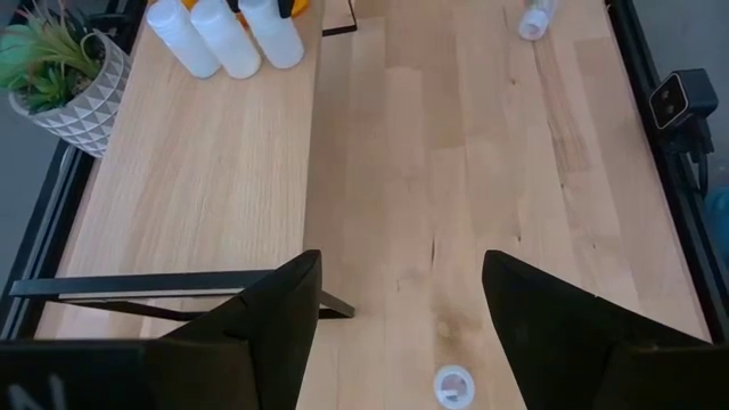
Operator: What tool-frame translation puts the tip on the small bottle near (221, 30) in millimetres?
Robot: 126mm left / 89mm up / 222mm forward
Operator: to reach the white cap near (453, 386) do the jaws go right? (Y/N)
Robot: Y
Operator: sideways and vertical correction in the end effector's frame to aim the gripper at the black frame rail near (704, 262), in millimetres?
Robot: 296mm right / 104mm down
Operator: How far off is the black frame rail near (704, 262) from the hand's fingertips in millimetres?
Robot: 373mm
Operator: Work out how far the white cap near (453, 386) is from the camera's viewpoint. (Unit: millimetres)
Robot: 329mm
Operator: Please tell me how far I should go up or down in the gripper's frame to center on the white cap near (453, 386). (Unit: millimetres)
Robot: 207mm down
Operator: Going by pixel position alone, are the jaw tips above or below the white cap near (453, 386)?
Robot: above
